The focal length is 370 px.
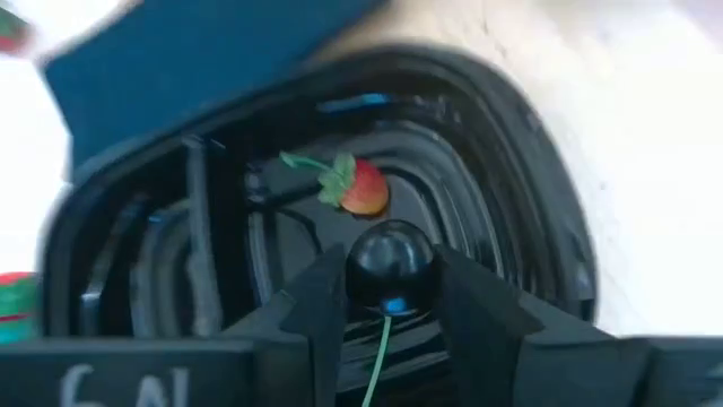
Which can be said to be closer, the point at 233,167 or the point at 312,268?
the point at 312,268

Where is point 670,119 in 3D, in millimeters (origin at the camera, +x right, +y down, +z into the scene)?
(127, -35, 149)

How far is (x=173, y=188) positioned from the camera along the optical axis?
0.19m

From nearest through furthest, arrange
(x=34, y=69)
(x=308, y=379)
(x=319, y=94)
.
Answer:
1. (x=308, y=379)
2. (x=319, y=94)
3. (x=34, y=69)

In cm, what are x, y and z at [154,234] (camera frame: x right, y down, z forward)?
(-11.2, 1.7, 19.8)

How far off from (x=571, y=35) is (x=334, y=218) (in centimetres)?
13.8

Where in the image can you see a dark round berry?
(389, 268)

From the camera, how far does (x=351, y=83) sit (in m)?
0.15

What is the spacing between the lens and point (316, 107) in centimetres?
16.2

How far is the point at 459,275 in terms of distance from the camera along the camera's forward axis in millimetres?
81

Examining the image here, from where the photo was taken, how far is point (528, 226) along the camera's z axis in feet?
0.42

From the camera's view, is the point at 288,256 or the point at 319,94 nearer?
the point at 319,94

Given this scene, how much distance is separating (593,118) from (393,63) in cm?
9.0

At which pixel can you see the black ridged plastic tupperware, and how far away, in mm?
[496,204], 149 mm

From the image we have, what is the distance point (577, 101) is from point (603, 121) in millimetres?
14

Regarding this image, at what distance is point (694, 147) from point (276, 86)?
170 millimetres

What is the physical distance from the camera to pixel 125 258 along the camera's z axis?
7.64 inches

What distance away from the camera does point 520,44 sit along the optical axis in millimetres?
171

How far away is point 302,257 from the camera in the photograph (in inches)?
7.42
